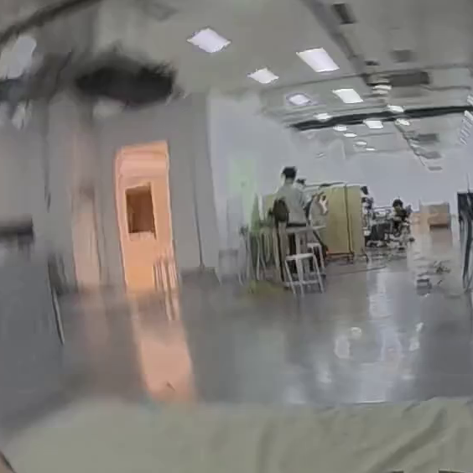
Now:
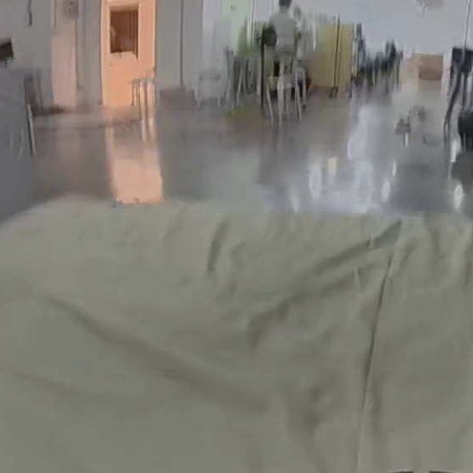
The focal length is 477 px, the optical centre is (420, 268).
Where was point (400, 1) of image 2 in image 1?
[400, 157]
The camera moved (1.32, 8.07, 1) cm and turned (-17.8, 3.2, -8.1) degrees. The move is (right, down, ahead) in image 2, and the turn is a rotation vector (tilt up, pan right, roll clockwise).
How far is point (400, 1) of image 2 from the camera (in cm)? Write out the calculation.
Same point in image 1: (400, 157)
Lens distortion: too large to triangulate
Depth by eye: about 629.9 cm
